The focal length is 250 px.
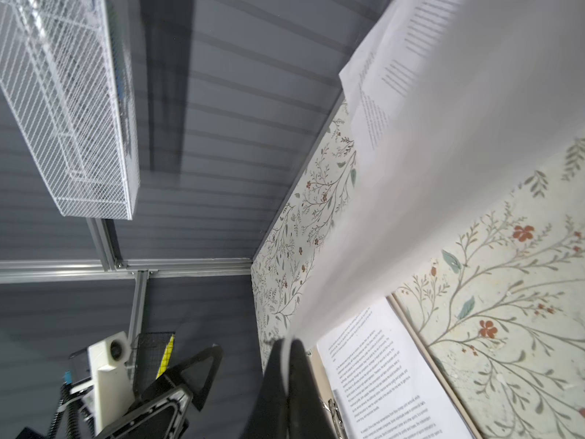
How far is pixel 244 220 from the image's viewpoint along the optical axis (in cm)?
77.9

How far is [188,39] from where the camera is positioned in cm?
37.0

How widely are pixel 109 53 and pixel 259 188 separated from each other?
444mm

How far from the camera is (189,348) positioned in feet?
2.565

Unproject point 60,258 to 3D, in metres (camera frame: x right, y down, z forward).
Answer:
(-0.677, 0.107, 0.714)

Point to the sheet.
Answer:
(426,182)

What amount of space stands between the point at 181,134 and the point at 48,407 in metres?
0.691

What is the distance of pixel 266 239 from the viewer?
83.3cm

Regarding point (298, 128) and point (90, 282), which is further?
point (90, 282)

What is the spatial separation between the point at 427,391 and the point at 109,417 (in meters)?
0.341

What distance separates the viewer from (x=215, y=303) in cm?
88.6

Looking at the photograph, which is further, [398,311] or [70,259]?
[70,259]

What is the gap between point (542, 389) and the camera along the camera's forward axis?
0.202 m

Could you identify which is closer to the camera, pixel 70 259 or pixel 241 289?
pixel 70 259

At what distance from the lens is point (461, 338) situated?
25.8cm

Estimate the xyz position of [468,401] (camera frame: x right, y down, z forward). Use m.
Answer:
(0.175, 0.169, 0.249)

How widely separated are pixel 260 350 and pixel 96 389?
23.55 inches

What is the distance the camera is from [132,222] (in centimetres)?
66.6
